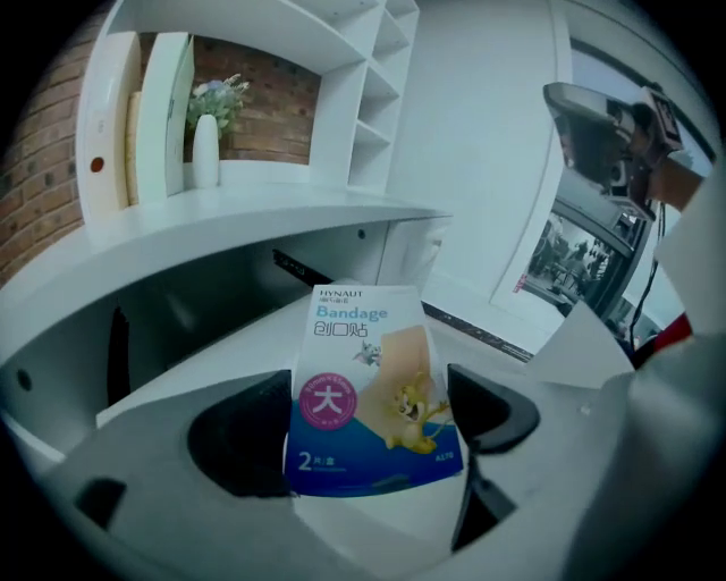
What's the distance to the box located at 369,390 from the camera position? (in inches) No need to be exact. 3
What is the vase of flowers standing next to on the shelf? The vase is standing next to the upright binders or books on the shelf.
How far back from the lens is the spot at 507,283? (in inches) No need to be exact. 35
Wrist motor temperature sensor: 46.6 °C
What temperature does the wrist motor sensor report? The wrist motor sensor reports a temperature of 46.6 °C.
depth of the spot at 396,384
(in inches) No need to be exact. 3
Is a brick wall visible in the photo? Yes, it is.
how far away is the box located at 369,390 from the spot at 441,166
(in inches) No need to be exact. 44
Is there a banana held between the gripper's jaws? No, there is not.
